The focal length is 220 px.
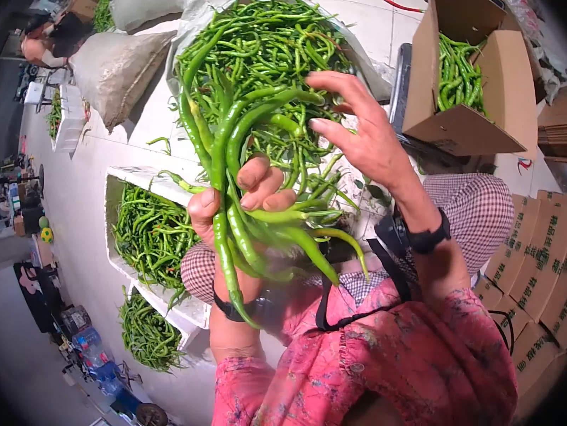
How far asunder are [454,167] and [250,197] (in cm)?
67.5

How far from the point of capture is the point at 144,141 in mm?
841

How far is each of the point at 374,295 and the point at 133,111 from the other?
1270mm

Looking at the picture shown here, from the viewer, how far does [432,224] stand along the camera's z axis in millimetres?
220

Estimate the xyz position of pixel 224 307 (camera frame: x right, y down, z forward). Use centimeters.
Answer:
(-8.0, 12.9, 26.9)

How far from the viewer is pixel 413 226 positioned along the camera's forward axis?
0.234 m

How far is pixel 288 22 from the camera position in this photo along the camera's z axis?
0.453 metres

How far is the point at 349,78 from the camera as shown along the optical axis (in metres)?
0.188

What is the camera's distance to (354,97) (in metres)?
0.185

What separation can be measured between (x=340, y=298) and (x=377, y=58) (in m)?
0.746

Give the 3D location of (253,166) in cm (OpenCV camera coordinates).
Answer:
(-2.5, -3.9, 17.8)

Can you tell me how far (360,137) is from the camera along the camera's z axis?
0.661 feet

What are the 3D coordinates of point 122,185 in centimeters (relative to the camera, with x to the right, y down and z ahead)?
(-68.2, -10.7, 73.0)

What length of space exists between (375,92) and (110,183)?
100.1 centimetres

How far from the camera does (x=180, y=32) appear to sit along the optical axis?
534 millimetres

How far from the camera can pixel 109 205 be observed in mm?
688

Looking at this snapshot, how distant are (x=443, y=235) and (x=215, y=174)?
0.269 metres
